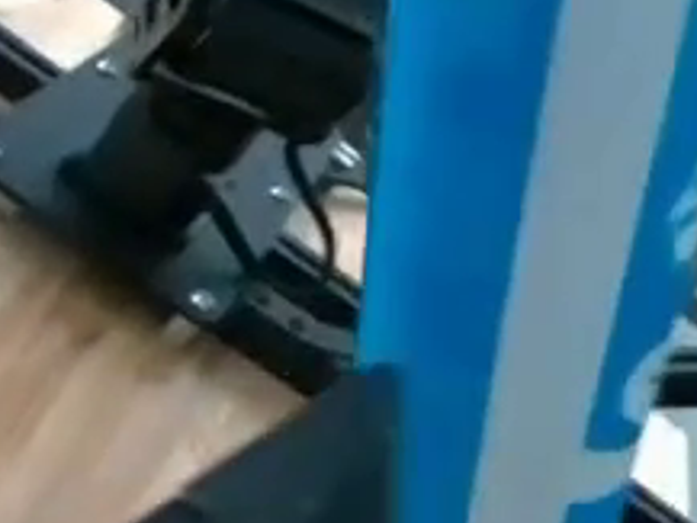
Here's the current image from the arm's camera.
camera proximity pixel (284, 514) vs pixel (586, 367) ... pixel (284, 514)
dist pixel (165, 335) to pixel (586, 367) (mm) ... 363
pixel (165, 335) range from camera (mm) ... 480
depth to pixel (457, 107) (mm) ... 122
